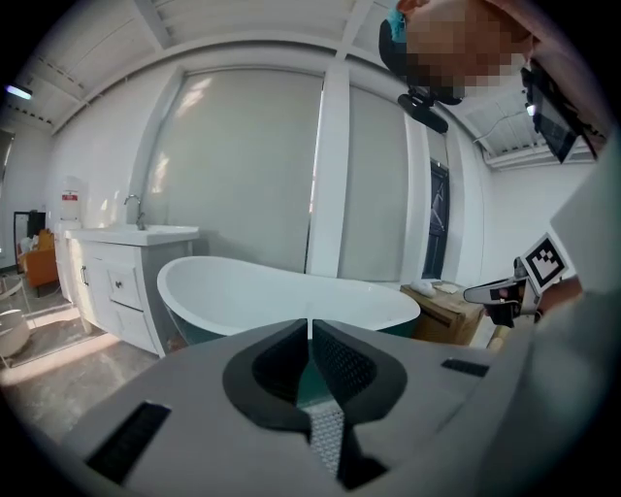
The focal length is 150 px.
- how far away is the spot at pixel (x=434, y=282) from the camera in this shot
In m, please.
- 1.02 meters.
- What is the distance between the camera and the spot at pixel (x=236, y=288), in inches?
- 32 inches.
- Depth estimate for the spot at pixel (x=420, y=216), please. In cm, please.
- 119 centimeters.
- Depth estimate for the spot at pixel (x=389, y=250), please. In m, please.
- 1.34 meters.
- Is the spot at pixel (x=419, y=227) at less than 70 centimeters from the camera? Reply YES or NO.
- NO.
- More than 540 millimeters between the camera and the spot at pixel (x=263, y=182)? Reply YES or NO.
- YES.
